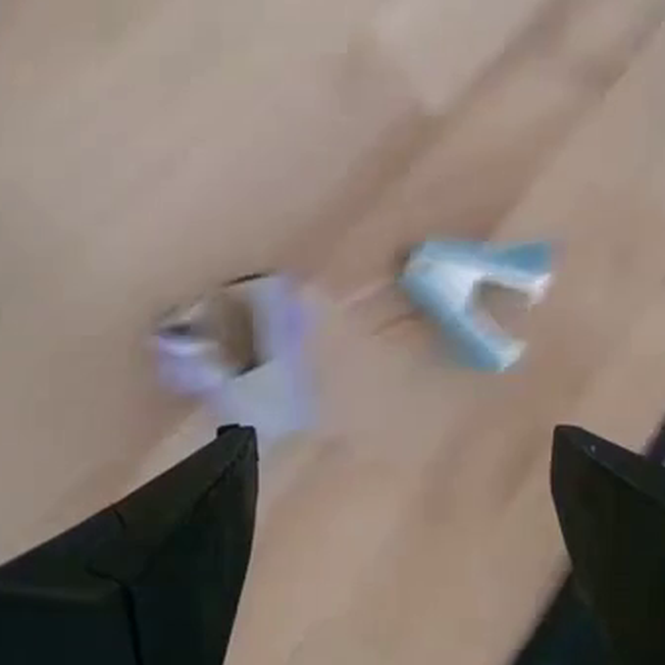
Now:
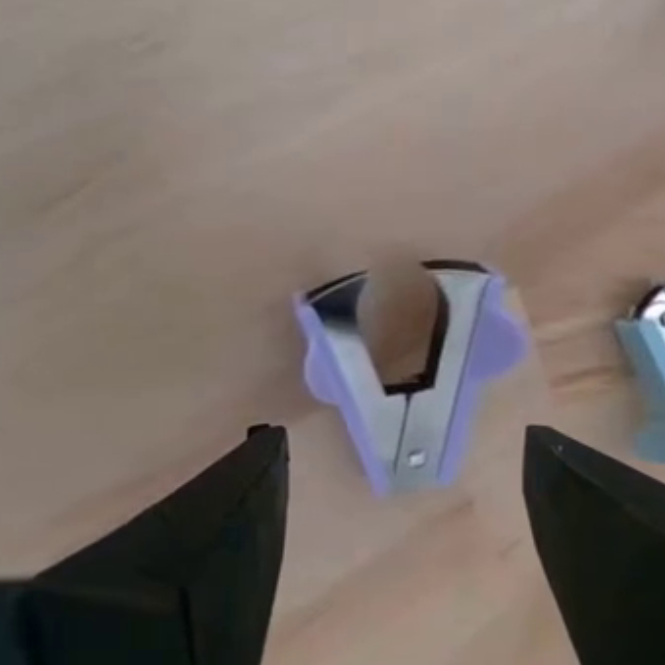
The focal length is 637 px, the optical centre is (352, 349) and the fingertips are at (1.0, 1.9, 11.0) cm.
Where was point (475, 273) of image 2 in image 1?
[267, 279]
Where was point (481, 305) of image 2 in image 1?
[287, 297]
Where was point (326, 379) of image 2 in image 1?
[193, 375]
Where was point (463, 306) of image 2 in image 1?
[268, 301]
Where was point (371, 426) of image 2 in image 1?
[239, 399]
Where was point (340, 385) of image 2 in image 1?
[205, 378]
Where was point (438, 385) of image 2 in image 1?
[274, 360]
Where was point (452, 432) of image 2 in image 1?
[301, 389]
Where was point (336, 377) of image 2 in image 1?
[199, 374]
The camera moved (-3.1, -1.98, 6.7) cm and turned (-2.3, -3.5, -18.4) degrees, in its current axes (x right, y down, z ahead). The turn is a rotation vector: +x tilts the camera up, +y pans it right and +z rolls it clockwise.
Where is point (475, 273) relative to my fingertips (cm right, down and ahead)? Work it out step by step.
Same point in image 1: (267, 279)
Lens distortion: small
Corrected for the turn = (267, 279) rotated by (2.3, 3.5, 18.4) degrees = (336, 237)
Parallax in x = 336 − 475 = -139 px
Pixels from centre = 336 − 352 = -16 px
Depth = (focal length × move right − pixels from centre × move ahead) / parallax = (637 × (-3.1) − (-16) × 6.7) / (-139) = (-1974.7 − (-107.2)) / (-139) = -1867.5 / (-139) = 13.4 cm
Right of the camera = (x − centre x) × depth / focal length = (475 − 352) × 13.4 / 637 = 2.6 cm
Down from the camera = (y − centre y) × depth / focal length = (273 − 349) × 13.4 / 637 = -1.6 cm
Offset = (right, down, depth) − fingertips = (2.6, -1.6, 13.4) − (1.0, 1.9, 11.0) = (1.6, -3.5, 2.4) cm
Between the fingers? no
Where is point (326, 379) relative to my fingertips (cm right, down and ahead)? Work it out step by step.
Same point in image 1: (193, 375)
Lens distortion: small
Corrected for the turn = (193, 375) rotated by (2.3, 3.5, 18.4) degrees = (237, 305)
Parallax in x = 237 − 326 = -89 px
Pixels from centre = 237 − 352 = -115 px
Depth = (focal length × move right − pixels from centre × move ahead) / parallax = (637 × (-3.1) − (-115) × 6.7) / (-89) = (-1974.7 − (-770.5)) / (-89) = -1204.2 / (-89) = 13.5 cm
Right of the camera = (x − centre x) × depth / focal length = (326 − 352) × 13.5 / 637 = -0.6 cm
Down from the camera = (y − centre y) × depth / focal length = (379 − 349) × 13.5 / 637 = 0.6 cm
Offset = (right, down, depth) − fingertips = (-0.6, 0.6, 13.5) − (1.0, 1.9, 11.0) = (-1.6, -1.3, 2.5) cm
Between the fingers? no
